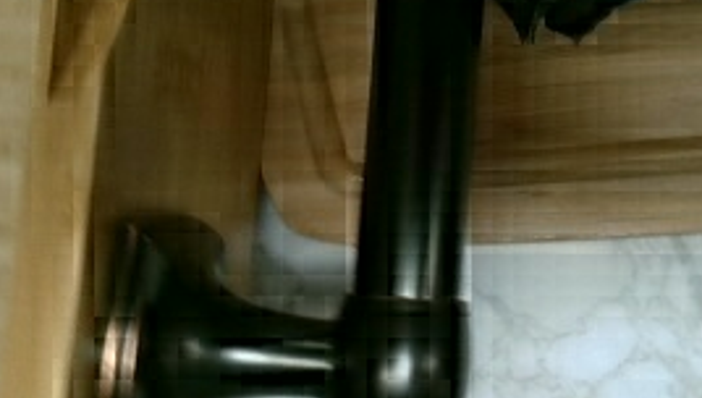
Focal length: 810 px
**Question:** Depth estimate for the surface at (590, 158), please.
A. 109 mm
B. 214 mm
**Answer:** B

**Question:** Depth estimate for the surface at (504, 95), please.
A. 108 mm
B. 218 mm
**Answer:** B

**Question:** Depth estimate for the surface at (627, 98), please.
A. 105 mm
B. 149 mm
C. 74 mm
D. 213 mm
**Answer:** D

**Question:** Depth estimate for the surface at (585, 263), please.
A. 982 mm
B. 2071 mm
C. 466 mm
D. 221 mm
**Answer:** D

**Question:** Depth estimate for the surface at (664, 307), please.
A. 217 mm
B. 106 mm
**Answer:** A

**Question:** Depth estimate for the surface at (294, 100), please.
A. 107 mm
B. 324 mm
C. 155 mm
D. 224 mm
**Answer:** D

